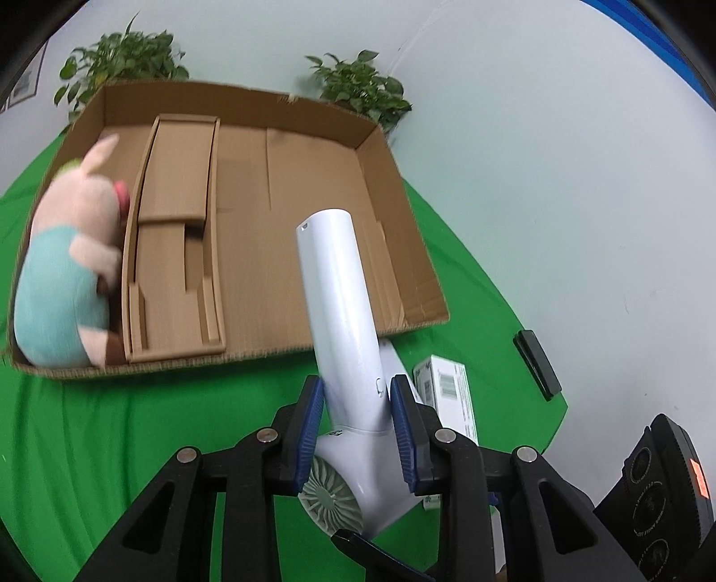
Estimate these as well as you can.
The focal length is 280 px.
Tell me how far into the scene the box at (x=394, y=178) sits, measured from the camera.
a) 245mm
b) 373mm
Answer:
b
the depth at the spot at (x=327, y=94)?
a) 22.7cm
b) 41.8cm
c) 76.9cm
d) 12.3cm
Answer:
c
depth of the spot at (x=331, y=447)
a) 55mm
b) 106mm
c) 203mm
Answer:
b
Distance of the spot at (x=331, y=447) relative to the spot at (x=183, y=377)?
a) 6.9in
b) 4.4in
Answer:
a
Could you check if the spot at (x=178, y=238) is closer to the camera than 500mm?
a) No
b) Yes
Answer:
b
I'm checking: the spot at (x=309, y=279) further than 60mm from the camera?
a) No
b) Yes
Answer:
b
